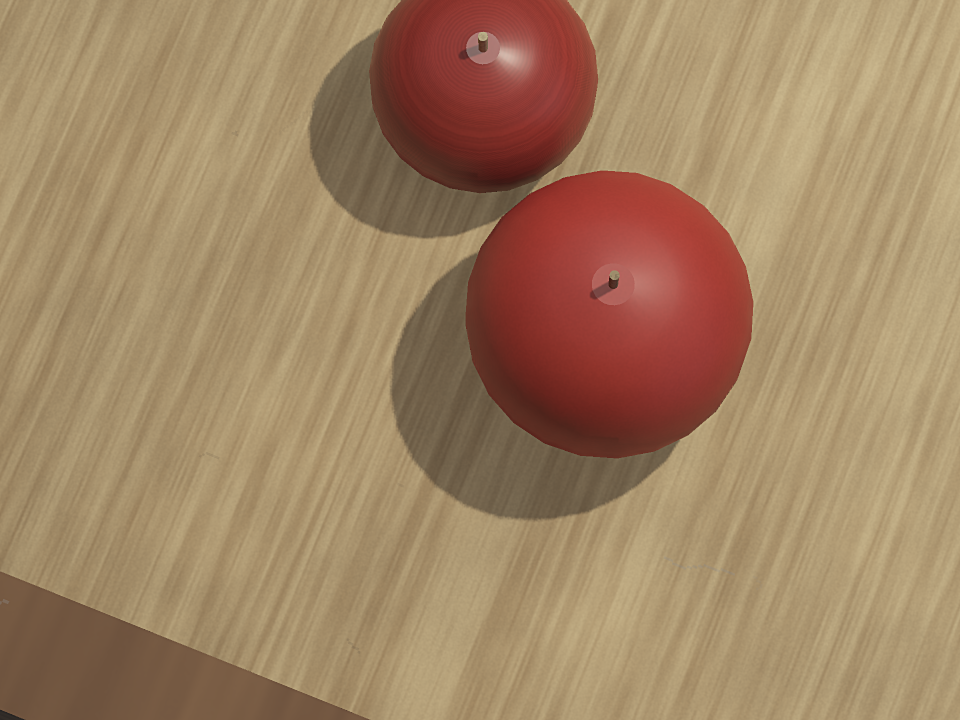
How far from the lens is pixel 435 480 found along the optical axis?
0.90 metres

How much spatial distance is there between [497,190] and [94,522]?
141 millimetres

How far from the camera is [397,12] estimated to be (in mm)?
885

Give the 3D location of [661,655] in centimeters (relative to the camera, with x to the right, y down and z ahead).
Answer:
(4.9, 7.9, 89.3)

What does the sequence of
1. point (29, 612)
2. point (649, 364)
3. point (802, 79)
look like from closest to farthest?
point (29, 612), point (649, 364), point (802, 79)

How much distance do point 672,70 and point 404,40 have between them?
3.50 inches

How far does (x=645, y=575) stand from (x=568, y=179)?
0.366ft

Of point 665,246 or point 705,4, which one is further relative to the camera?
point 705,4

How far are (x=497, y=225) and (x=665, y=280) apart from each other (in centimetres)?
5.4

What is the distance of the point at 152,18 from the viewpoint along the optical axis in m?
0.93

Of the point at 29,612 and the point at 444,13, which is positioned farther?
the point at 444,13

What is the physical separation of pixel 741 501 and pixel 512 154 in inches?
4.50

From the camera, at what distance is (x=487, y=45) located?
0.86 metres

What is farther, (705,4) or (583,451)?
(705,4)

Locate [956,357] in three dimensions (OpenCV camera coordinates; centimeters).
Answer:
(13.0, -0.1, 90.9)

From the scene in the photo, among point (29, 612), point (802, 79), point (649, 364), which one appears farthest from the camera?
point (802, 79)

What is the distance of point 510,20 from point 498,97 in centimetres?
2.1

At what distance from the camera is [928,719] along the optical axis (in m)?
0.89

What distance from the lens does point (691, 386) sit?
0.85 meters

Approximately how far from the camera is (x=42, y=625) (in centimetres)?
52.3

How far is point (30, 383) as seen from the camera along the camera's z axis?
0.91 meters

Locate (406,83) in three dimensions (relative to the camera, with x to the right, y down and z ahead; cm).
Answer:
(-1.9, -7.3, 87.4)

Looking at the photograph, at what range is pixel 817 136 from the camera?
3.024 feet
